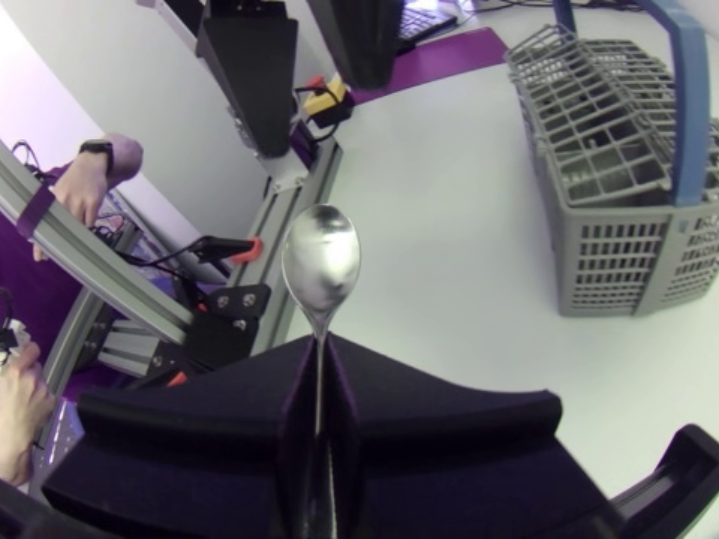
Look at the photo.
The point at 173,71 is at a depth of 1.173 metres.
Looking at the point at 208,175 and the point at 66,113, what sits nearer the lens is the point at 66,113.
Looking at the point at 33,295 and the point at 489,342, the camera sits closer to the point at 489,342.
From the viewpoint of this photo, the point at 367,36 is 0.069 metres away.
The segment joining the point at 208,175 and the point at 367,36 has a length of 1.594 metres.
